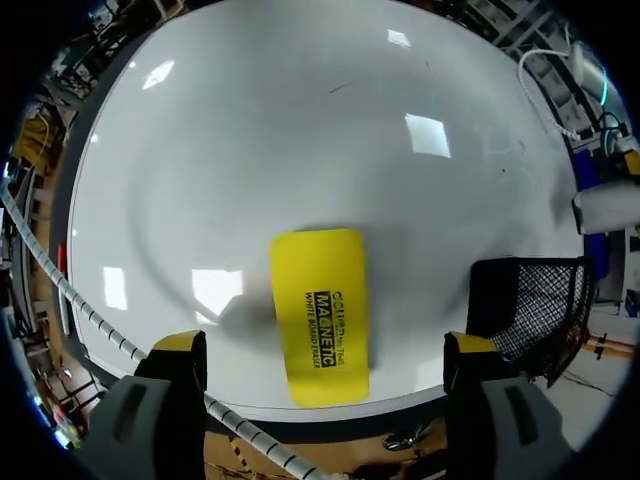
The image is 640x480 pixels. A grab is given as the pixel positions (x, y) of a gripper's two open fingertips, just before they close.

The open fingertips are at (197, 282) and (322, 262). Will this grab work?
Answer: No

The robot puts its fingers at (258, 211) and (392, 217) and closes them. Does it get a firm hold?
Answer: No

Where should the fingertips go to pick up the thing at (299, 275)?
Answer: [[264, 323], [376, 314]]

